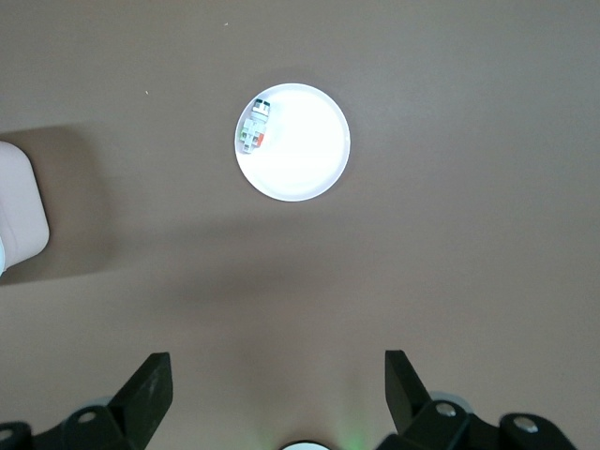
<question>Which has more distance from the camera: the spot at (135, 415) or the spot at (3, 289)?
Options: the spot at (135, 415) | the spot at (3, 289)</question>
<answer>the spot at (3, 289)</answer>
